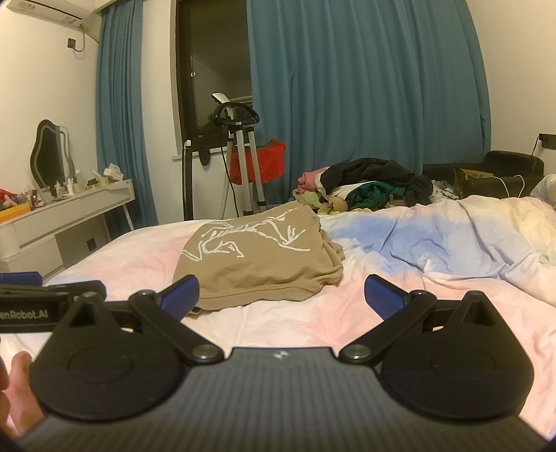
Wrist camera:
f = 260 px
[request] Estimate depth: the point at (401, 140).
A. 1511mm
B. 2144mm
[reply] A. 1511mm
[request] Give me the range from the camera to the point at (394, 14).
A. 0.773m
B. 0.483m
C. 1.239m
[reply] C. 1.239m
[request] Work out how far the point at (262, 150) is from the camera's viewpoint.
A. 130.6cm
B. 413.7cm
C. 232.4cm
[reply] A. 130.6cm
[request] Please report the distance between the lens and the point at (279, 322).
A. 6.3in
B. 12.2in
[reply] B. 12.2in
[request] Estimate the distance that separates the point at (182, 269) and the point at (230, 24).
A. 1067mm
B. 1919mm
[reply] B. 1919mm
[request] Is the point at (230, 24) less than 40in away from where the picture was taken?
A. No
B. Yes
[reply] A. No
